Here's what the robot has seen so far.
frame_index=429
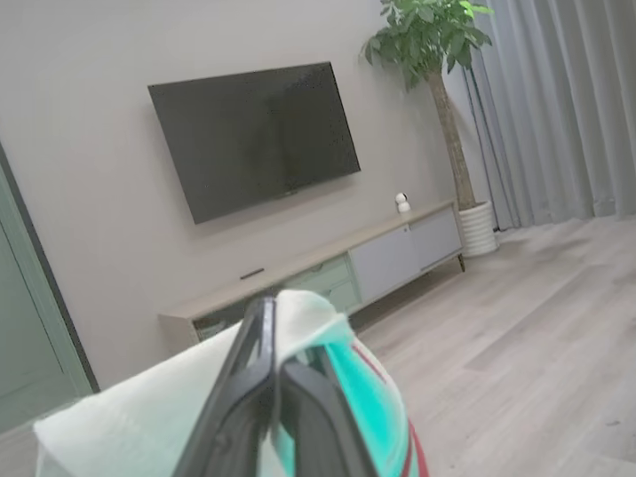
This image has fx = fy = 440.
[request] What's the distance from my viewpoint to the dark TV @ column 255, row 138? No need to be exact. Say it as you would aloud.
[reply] two hundred fifty-five centimetres
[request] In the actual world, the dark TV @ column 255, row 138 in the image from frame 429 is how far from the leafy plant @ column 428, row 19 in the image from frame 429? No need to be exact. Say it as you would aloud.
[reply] one hundred forty-nine centimetres
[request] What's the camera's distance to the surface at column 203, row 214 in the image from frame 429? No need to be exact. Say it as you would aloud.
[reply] two hundred thirty centimetres
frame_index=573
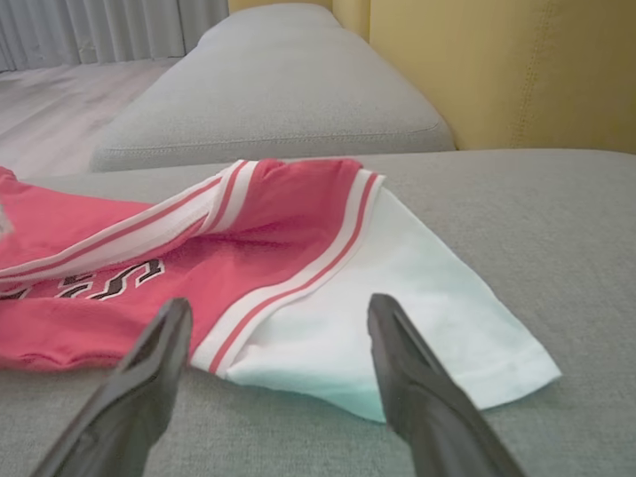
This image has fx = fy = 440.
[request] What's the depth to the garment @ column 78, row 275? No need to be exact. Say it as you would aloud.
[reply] twenty-four centimetres
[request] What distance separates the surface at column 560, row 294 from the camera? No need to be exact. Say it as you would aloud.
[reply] twenty-four centimetres
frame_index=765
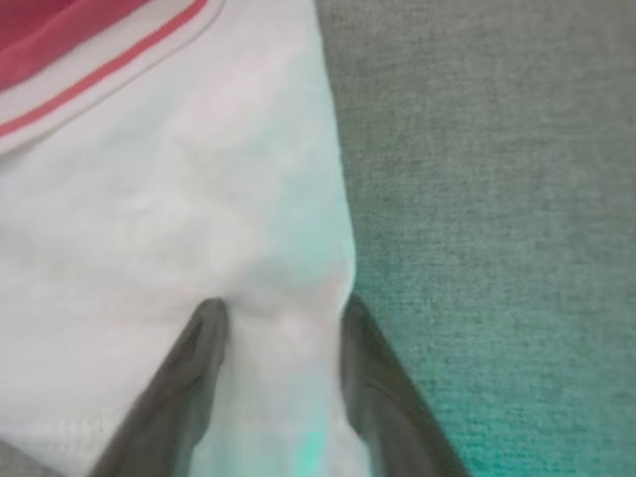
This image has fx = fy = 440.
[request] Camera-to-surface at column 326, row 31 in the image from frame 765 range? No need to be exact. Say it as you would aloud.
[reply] eleven centimetres
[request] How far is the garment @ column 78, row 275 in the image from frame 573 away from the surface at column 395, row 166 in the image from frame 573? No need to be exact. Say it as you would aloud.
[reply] twenty-eight centimetres
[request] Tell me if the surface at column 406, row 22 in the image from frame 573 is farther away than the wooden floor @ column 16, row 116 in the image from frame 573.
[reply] no
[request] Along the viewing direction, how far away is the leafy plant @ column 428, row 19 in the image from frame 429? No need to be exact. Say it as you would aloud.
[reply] three hundred eight centimetres
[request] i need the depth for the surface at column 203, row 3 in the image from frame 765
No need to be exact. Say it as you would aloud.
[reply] eleven centimetres
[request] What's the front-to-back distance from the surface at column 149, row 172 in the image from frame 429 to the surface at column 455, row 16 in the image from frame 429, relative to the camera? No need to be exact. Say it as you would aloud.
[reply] ninety-four centimetres
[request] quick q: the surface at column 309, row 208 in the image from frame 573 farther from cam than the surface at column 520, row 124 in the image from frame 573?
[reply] no
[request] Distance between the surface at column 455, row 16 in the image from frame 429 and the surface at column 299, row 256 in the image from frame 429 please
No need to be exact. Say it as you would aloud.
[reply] one hundred ninety-five centimetres
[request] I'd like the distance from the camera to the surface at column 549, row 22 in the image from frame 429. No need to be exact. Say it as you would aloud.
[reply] three hundred thirty-eight centimetres
